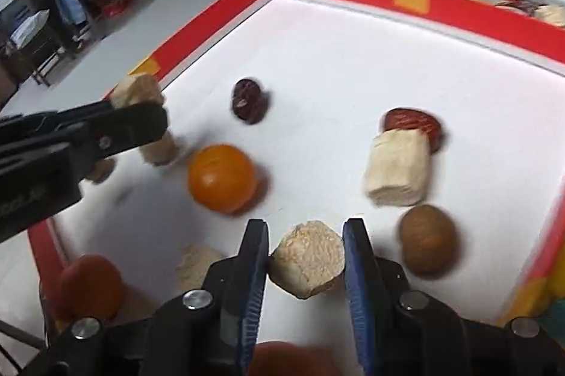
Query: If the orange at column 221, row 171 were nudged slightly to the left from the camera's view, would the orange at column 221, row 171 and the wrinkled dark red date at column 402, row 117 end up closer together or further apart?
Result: further apart
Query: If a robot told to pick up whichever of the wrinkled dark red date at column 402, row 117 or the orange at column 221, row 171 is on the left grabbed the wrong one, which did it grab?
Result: the wrinkled dark red date
